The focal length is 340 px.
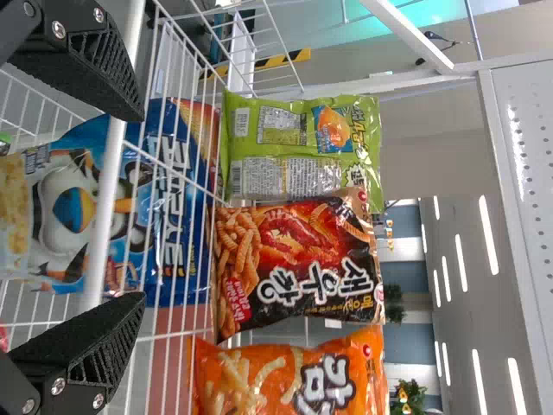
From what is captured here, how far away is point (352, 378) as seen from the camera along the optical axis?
1.189 ft

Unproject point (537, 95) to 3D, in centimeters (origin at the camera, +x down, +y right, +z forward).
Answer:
(-13.8, 32.3, 42.3)

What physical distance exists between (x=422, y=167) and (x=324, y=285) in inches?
63.60

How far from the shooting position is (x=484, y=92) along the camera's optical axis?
444 millimetres

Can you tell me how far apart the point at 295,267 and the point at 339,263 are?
51 millimetres

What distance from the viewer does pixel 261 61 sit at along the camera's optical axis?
2.05 m

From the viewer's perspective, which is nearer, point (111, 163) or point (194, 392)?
point (111, 163)

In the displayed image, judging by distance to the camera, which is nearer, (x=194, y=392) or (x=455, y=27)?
(x=194, y=392)

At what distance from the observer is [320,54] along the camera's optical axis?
1.95 metres

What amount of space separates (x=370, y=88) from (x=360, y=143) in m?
0.10

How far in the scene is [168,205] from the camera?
1.390ft

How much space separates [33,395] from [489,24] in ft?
6.98

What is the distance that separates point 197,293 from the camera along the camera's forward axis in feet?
1.45

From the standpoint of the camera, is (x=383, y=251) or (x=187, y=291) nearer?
(x=187, y=291)

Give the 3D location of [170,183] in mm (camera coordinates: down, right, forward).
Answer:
(-27, -138, 428)

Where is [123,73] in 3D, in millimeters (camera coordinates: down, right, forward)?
(-54, -64, 138)

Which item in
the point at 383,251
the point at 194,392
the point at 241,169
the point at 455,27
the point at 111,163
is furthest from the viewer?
the point at 383,251

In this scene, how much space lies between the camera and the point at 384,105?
5.455 ft

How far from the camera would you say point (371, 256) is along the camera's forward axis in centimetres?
41.0

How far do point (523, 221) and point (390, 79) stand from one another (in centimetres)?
25.3

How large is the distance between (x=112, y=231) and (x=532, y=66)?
56.8cm

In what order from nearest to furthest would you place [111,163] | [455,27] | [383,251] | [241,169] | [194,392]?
[111,163]
[194,392]
[241,169]
[455,27]
[383,251]

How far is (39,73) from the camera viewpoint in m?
0.12
